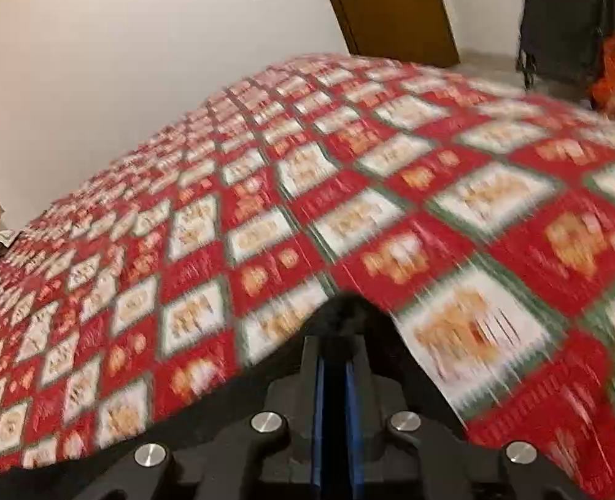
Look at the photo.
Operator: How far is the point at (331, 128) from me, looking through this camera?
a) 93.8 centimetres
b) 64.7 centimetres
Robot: b
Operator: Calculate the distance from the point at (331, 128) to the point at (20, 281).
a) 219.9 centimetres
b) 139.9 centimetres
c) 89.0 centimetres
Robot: c
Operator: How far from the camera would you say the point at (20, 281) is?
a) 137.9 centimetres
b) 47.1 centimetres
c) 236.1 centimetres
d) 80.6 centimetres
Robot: d
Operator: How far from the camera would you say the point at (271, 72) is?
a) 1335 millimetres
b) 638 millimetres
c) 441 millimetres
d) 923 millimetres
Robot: a
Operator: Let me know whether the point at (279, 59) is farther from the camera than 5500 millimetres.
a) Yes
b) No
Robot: b
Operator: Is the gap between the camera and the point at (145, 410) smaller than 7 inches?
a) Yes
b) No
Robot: b
